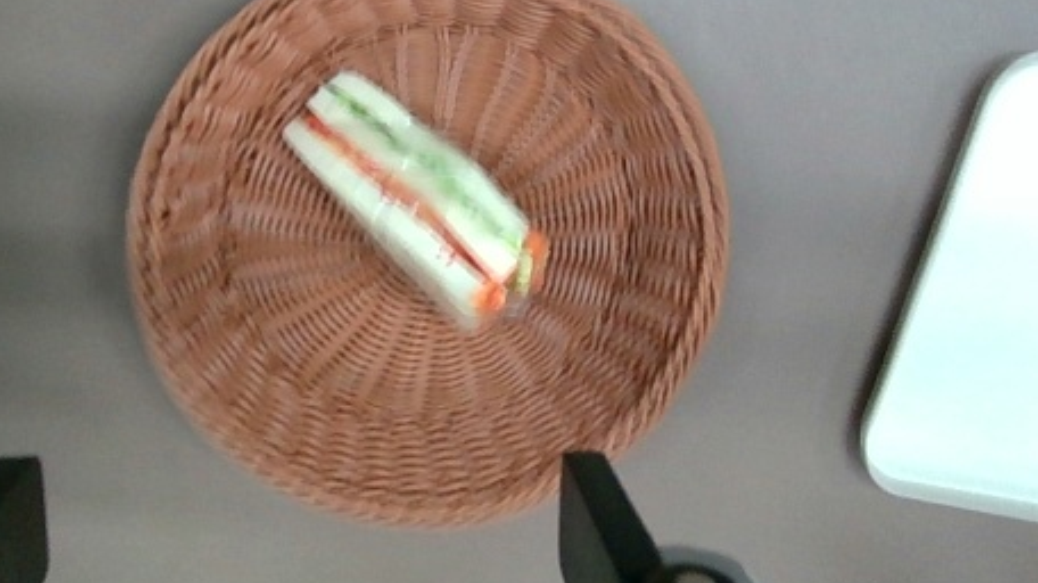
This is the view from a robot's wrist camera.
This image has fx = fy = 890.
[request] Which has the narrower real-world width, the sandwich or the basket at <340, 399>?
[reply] the sandwich
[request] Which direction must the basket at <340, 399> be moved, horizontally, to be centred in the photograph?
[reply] right
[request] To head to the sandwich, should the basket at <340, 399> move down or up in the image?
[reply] up
